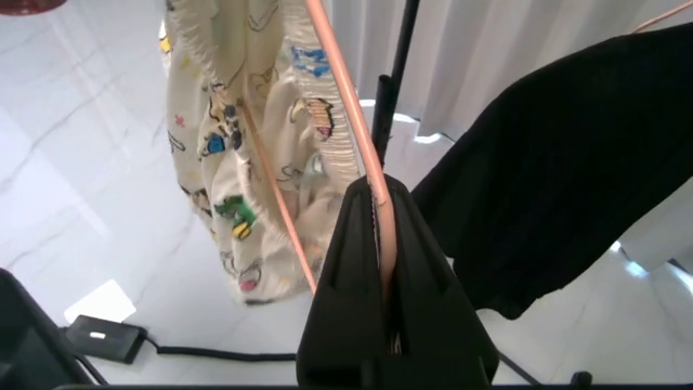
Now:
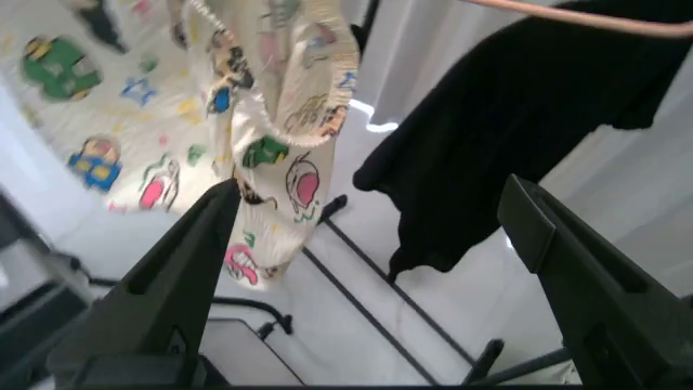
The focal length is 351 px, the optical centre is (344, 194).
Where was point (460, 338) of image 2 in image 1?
[540, 374]
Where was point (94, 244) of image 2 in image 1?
[157, 312]
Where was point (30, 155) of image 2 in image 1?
[93, 230]
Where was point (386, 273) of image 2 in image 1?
hidden
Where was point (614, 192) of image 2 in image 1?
out of view
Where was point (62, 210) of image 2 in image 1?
[125, 282]
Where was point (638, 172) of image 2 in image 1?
out of view
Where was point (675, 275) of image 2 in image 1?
out of view
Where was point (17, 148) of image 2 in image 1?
[82, 226]
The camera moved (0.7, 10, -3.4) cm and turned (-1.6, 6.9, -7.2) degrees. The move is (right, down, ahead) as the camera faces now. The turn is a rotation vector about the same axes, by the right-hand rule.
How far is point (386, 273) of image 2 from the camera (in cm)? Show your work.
In image 1: hidden, so can't triangulate
Depth by eye ≈ 120.8 cm
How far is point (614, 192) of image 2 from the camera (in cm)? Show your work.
In image 1: out of view, so can't triangulate
Depth by eye ≈ 109.7 cm
